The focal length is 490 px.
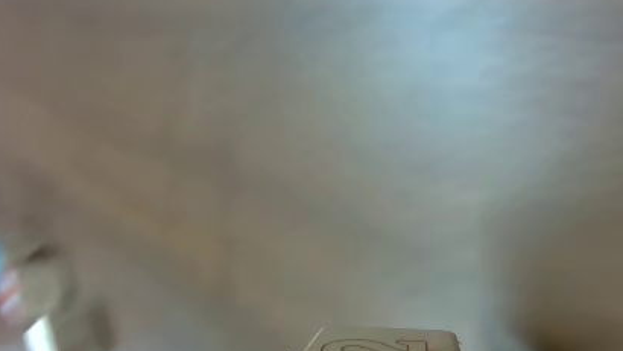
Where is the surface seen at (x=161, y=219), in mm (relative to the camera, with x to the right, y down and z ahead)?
(-67, 21, 235)

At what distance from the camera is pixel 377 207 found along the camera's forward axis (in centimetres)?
14.0

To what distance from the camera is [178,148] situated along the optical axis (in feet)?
0.714

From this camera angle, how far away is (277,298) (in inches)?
7.05

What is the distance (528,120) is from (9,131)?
1.273ft

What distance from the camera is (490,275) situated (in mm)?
115

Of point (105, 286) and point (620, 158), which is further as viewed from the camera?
point (105, 286)

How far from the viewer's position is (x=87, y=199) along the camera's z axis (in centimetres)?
29.7

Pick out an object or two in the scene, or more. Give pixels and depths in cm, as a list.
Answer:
- blue-lettered cube (374, 348): 9.0 cm

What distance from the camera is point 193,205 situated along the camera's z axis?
0.701 feet

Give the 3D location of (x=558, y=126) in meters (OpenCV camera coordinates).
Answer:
(0.053, -0.011, 0.101)

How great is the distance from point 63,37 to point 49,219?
0.407ft

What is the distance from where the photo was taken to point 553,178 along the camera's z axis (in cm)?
10.2

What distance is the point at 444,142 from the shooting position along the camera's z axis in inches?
4.80

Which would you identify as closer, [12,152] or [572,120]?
[572,120]

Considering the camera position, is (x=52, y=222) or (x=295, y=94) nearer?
(x=295, y=94)

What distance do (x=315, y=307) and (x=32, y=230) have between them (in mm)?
294

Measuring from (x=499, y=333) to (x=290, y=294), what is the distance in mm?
79
